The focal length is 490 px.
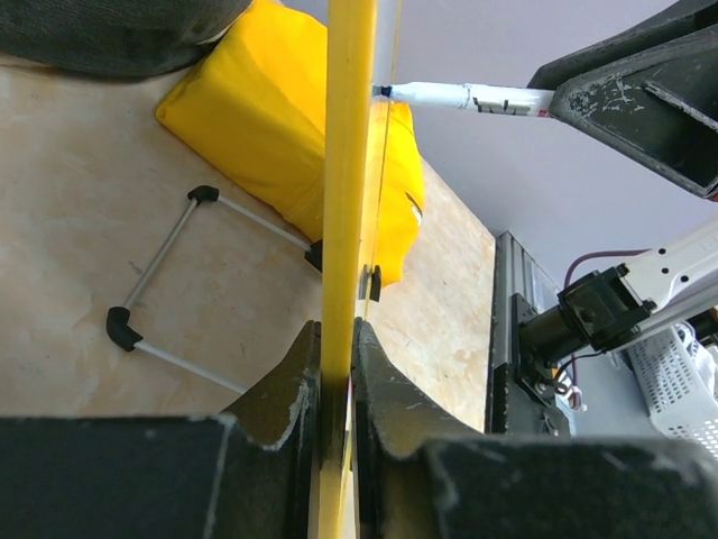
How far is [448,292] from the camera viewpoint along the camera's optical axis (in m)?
0.581

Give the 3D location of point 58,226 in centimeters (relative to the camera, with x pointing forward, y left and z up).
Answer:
(25.8, 16.6, 2.4)

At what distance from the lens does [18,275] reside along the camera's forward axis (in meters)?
0.228

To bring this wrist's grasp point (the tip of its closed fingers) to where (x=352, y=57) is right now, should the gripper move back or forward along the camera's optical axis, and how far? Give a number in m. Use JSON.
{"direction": "back", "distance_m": 0.085}

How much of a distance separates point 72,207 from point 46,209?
0.015 m

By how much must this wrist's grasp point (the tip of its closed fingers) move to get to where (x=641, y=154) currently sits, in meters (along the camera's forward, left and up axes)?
(0.048, -0.119, 0.065)

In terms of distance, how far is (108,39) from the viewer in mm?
311

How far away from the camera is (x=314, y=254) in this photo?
0.409m

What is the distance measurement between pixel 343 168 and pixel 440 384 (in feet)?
1.332

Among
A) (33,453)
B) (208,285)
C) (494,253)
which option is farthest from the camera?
(494,253)

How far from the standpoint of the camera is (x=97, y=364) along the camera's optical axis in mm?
233

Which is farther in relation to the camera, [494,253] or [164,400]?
[494,253]

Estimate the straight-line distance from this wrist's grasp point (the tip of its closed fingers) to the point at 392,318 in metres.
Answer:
0.314

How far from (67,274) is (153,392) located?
7.7 cm

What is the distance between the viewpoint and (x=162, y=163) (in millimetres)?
345

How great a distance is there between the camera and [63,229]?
25.9 cm

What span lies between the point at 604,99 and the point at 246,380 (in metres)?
0.234

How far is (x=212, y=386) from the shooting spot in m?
0.273

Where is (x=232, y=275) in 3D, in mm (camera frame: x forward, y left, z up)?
(335, 89, -4)

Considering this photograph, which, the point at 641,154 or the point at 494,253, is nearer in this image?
the point at 641,154

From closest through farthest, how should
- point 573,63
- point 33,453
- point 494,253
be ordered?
1. point 33,453
2. point 573,63
3. point 494,253

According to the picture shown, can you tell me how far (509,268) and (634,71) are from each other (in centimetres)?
62.4

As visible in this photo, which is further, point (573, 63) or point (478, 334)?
point (478, 334)

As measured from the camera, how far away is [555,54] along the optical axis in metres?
0.761

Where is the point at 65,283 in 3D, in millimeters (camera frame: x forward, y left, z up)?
(244, 153, -7)

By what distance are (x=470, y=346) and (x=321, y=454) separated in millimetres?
455

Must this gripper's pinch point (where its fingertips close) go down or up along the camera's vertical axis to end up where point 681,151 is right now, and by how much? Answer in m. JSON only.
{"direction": "up", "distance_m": 0.068}
